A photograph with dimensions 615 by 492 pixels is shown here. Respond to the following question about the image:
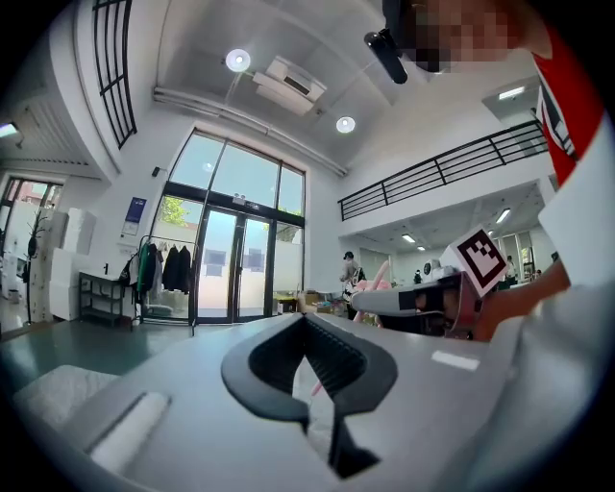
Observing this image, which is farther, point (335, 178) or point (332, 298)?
point (335, 178)

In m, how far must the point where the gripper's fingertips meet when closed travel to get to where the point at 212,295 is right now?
3.161

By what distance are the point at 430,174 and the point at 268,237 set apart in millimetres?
4236

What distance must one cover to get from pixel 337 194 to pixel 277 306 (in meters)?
4.047

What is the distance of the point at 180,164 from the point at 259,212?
84.36 inches

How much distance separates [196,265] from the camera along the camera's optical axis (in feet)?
7.699

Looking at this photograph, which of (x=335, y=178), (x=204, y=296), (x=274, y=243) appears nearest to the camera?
(x=204, y=296)

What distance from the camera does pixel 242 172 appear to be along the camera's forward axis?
328.9 centimetres

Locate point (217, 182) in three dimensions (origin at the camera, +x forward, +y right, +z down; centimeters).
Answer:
(284.7, -199.7, -140.2)

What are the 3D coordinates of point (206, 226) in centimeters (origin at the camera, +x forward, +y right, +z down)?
(258.9, -201.6, -35.6)

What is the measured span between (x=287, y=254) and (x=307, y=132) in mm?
4148

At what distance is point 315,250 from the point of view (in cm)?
391.4

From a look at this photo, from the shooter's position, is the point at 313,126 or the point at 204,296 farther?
the point at 313,126

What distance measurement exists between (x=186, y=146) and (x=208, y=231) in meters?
2.151

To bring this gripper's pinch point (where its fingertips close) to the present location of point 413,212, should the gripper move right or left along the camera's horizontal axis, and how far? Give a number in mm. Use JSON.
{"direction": "right", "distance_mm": 2518}

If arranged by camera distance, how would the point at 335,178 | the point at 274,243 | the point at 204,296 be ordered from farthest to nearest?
the point at 335,178, the point at 274,243, the point at 204,296

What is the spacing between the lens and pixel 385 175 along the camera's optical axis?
359.0 cm

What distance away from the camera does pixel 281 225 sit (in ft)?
12.259

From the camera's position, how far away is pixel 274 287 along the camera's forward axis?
3321 mm

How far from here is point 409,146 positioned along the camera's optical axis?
9.913 feet

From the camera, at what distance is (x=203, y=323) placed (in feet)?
7.408

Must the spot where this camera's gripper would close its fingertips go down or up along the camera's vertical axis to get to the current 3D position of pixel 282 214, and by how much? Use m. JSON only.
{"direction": "up", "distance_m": 0.819}

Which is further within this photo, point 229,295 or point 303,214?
point 303,214

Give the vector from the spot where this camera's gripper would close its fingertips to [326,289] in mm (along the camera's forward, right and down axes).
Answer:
(3796, 555, 1224)

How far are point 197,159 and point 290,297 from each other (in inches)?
155.27

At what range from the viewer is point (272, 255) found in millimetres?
3404

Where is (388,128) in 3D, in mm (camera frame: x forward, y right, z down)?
(3492, 2611, -3659)
